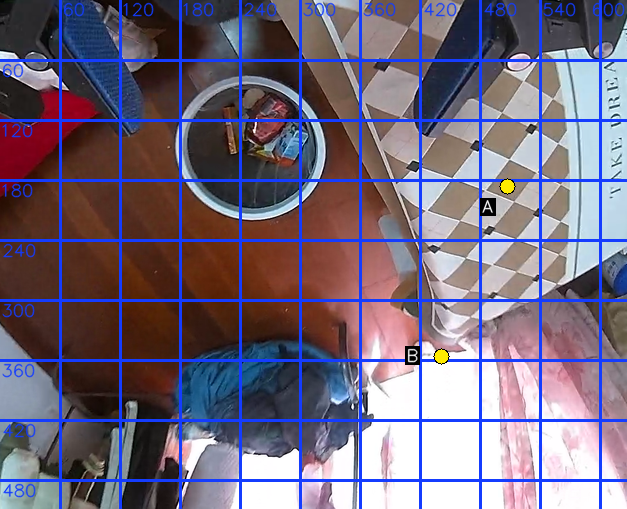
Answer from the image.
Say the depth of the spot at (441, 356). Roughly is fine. 110 cm.
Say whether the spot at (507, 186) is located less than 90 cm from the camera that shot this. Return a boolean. True
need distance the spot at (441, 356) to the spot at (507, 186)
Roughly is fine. 87 cm.
